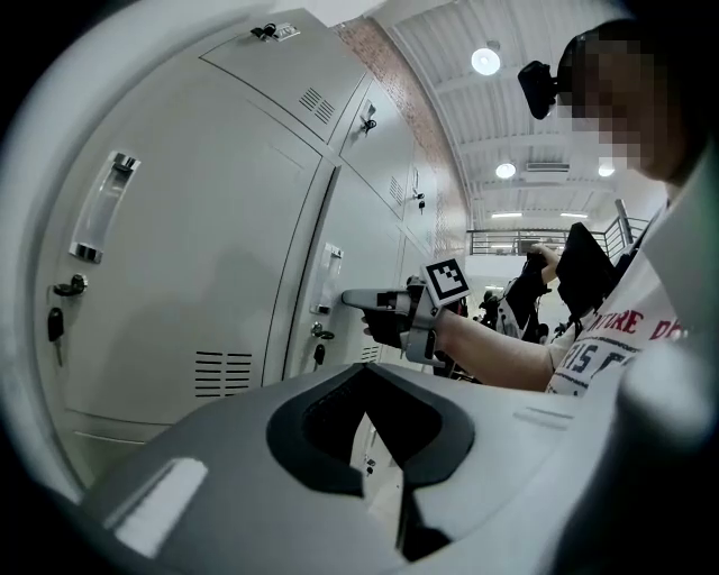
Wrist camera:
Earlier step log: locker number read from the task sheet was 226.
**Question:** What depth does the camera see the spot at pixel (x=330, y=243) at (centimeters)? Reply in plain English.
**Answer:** It's 27.2 cm away.

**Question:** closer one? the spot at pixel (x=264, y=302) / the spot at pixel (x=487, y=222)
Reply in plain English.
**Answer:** I'd say the spot at pixel (x=264, y=302).

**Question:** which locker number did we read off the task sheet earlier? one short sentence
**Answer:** The locker number read from the task sheet was 226.

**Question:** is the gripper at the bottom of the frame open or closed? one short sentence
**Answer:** The black fingers are partly open, with a gap between them.

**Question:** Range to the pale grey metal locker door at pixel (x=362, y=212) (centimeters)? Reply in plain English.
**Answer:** The camera is 32.8 cm from the pale grey metal locker door at pixel (x=362, y=212).

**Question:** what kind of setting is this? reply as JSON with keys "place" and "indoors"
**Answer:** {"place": "room with a bank of metal lockers", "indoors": true}

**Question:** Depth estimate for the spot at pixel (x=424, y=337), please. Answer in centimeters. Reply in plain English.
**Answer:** I'd estimate 22.2 cm.

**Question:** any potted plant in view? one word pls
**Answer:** No

